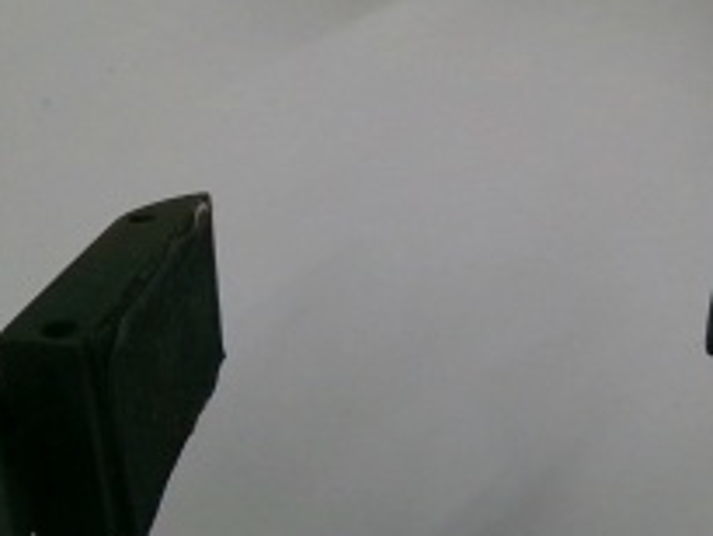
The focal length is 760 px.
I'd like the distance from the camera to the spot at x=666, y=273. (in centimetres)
18.7 centimetres.

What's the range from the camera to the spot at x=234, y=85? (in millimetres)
228 millimetres.

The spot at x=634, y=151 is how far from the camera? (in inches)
8.4 inches.

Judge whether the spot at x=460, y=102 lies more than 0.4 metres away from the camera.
No.

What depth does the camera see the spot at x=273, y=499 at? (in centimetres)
15.5 centimetres.

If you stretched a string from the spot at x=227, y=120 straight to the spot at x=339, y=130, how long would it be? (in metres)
0.032 metres.

